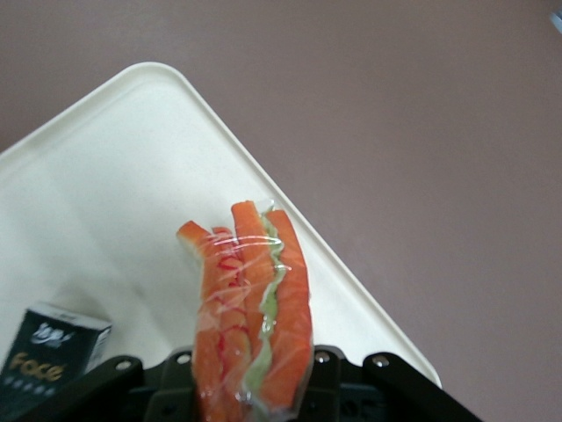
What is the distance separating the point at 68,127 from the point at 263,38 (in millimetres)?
183

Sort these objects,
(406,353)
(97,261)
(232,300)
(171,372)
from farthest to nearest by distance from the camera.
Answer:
(406,353) → (97,261) → (232,300) → (171,372)

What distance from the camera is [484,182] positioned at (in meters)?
0.314

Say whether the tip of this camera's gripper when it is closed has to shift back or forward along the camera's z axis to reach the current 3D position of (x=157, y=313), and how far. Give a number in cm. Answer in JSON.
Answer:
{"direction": "forward", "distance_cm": 10.9}

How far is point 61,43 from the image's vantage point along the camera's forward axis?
28.2 centimetres

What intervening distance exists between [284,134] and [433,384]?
23.6cm

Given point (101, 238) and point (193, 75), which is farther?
point (193, 75)

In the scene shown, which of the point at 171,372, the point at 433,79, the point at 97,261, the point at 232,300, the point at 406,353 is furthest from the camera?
the point at 433,79

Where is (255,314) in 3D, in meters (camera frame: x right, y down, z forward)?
(-0.011, 0.038, 0.126)

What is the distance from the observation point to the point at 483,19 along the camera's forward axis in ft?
1.106

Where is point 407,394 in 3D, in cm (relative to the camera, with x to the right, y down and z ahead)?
(3.3, 4.9, 9.0)

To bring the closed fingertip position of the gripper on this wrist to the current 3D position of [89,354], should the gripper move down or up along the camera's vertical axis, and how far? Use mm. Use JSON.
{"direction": "down", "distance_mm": 45}

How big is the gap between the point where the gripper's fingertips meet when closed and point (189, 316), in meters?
0.132

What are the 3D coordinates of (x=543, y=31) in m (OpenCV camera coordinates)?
(0.266, -0.185, 0.344)

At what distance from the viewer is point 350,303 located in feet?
0.928

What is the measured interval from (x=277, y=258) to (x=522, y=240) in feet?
0.904

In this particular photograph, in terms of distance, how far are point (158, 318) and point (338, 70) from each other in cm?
26.4

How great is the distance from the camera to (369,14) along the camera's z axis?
0.321 m

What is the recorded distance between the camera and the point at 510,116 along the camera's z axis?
0.327 meters

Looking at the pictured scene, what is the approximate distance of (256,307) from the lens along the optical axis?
129 millimetres

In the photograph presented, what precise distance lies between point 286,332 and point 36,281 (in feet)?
0.772

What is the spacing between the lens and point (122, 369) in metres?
0.104

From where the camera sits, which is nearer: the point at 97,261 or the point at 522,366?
the point at 97,261

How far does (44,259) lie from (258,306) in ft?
0.715

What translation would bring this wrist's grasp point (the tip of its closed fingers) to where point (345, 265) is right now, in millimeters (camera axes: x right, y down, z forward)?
(61, -7, 133)

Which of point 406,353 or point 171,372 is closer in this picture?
point 171,372

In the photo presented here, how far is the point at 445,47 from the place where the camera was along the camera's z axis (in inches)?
12.89
